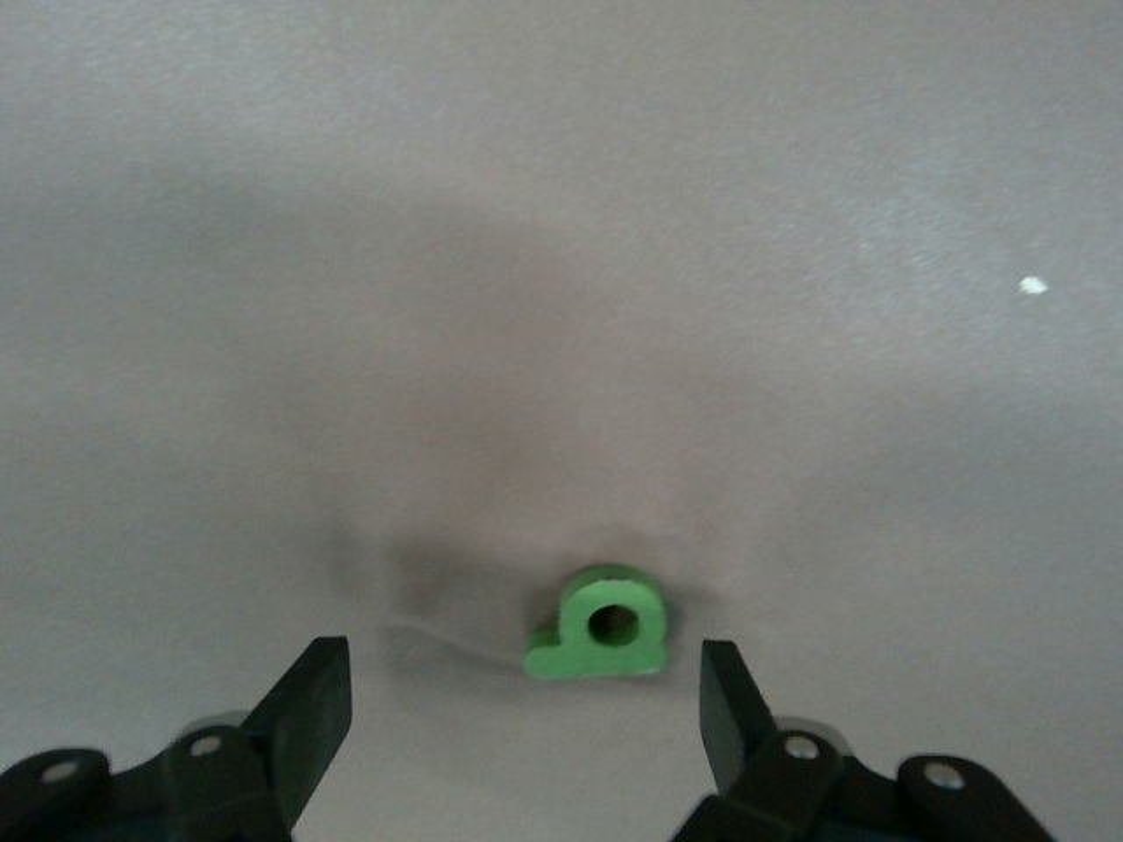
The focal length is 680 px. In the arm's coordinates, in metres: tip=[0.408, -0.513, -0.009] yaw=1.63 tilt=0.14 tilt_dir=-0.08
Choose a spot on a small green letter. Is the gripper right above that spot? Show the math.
Small green letter: at (602, 625)
Spot straight below the gripper: (524, 684)
Error right in the image ~ 0.019 m
Error up in the image ~ 0.017 m
Image right, in the arm's axes = (cos(yaw), sin(yaw)) = (cos(1.63), sin(1.63)) = (-0.059, 0.998)
Image up, in the arm's axes = (-sin(yaw), cos(yaw)) = (-0.998, -0.059)
Move = error right * image right + error up * image up = 0.019 * (-0.059, 0.998) + 0.017 * (-0.998, -0.059) = (-0.018, 0.018) m
New position = tip + move = (0.408, -0.513) + (-0.018, 0.018) = (0.390, -0.495) m
Length of the move = sqrt((-0.018)**2 + 0.018**2) = 0.025 m
Lined up (within 0.02 m)? 0.025 >= 0.02, so no
